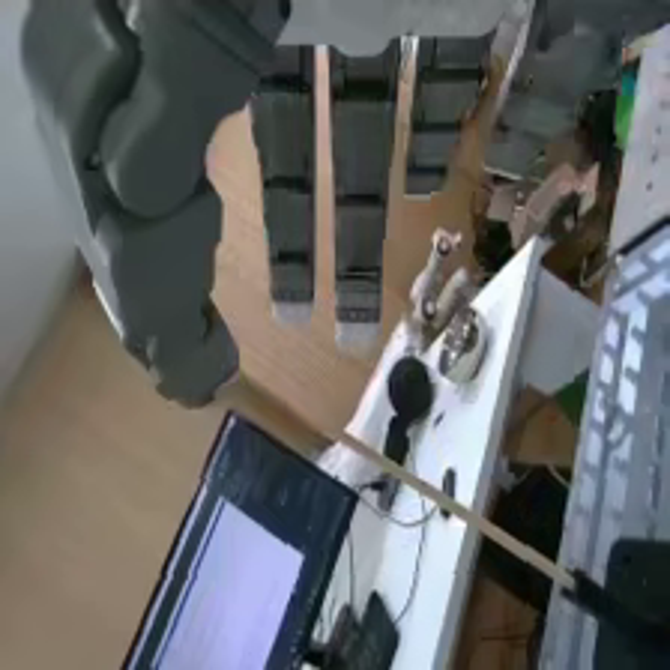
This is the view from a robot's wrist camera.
- How far does the point at (605, 399) lie from the point of view of this shot? Use a full sentence.
- The estimated depth of the point at (605, 399) from the camera is 1.0 feet.
- Can you tell how far the dark holder at (602, 602) is from the camera? Use a full sentence.
- From where the picture was taken, the dark holder at (602, 602) is about 0.6 feet away.
- Determine the distance from the point at (327, 417) to the dark holder at (602, 602). Use a full sentence.
- The straight-line distance between the point at (327, 417) and the dark holder at (602, 602) is 7.7 feet.
- Guess how far the point at (563, 219) is from the lens. Use a full sentence.
- The point at (563, 219) sits 6.2 feet from the camera.
